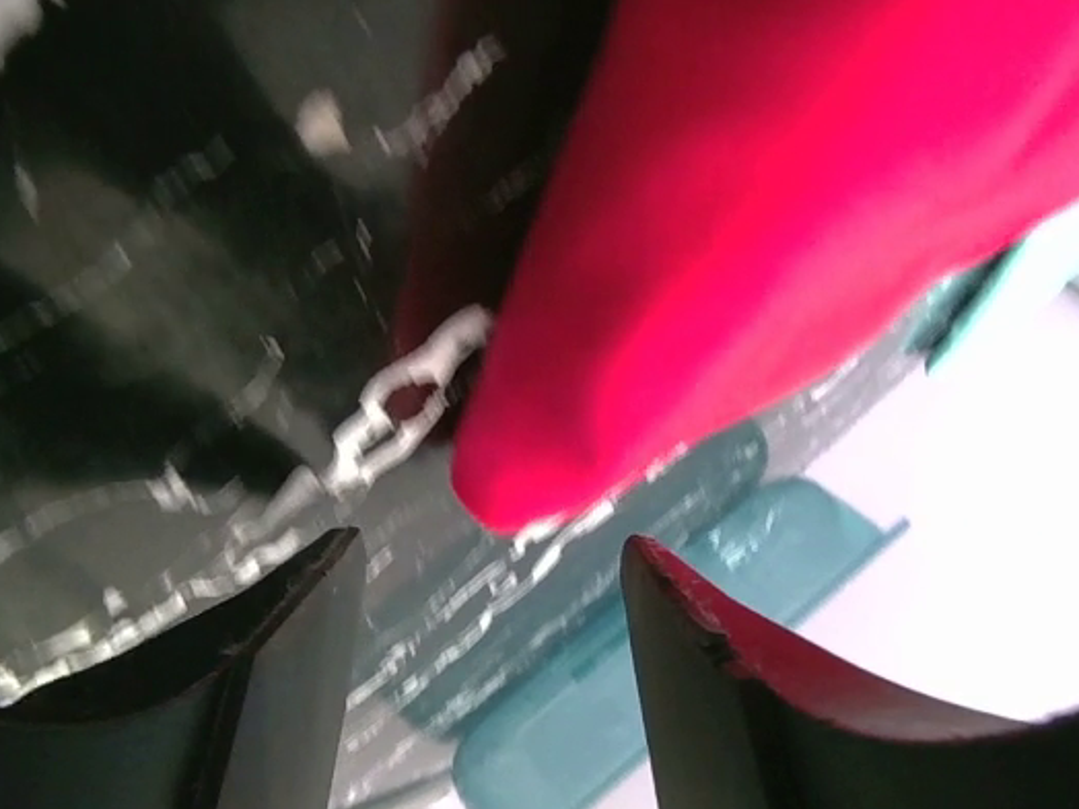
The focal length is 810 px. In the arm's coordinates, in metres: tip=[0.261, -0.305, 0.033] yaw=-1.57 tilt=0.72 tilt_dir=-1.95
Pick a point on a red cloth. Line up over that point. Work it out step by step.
Red cloth: pixel (812, 134)
Going straight down, the gripper lands at: (406, 458)
Gap right in the image ~ 0.049 m
Gap up in the image ~ 0.073 m
Image right, in the arm's axes = (cos(yaw), sin(yaw)) = (cos(-1.57), sin(-1.57)) = (0.001, -1.000)
Image up, in the arm's axes = (-sin(yaw), cos(yaw)) = (1.000, 0.001)
Move = gap right * image right + gap up * image up = 0.049 * (0.001, -1.000) + 0.073 * (1.000, 0.001) = (0.073, -0.049) m
Goal = tip + move = (0.261, -0.305) + (0.073, -0.049) = (0.334, -0.354) m
Length of the move = sqrt(0.073**2 + (-0.049)**2) = 0.088 m
Lined up before the move (within 0.02 m)? 0.088 >= 0.02, so no
